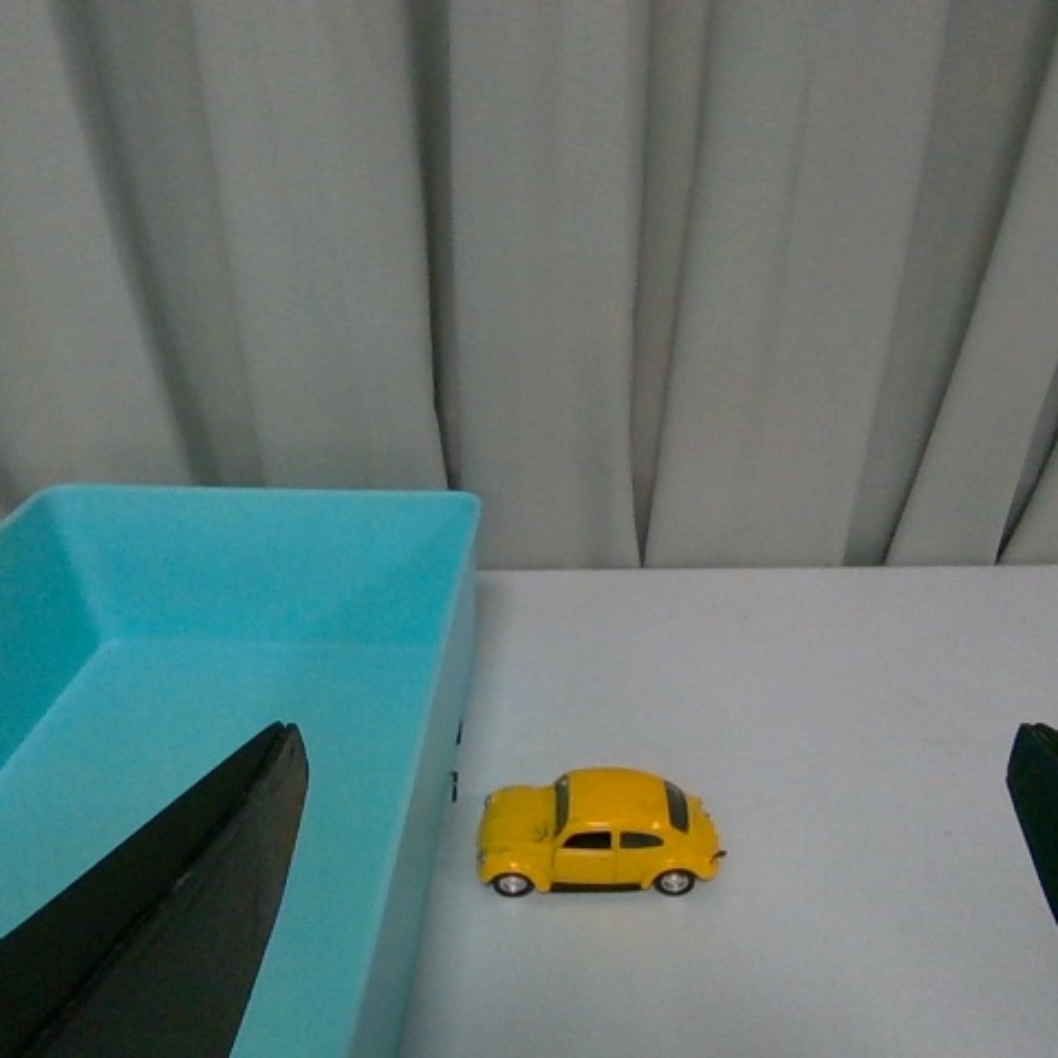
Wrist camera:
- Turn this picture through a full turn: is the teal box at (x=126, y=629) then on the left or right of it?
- left
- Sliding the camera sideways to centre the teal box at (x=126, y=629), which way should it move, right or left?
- left
